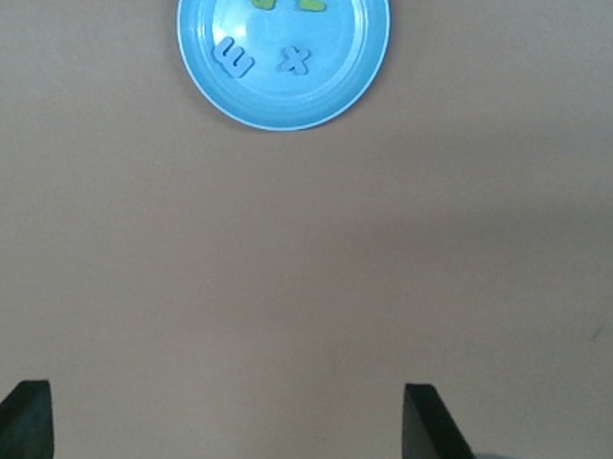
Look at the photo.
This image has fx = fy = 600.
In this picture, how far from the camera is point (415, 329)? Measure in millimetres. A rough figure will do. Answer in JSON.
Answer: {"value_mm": 652}
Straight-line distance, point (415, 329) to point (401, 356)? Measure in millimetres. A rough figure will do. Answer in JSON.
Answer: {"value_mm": 35}
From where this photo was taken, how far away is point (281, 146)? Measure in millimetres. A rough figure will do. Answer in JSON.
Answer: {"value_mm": 599}
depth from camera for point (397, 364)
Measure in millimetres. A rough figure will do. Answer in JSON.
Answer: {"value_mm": 661}
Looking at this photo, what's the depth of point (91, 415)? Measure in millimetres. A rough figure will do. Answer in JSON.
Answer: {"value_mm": 664}
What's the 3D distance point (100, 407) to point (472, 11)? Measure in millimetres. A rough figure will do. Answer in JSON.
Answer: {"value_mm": 573}
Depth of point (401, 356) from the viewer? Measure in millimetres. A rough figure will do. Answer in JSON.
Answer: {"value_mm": 659}
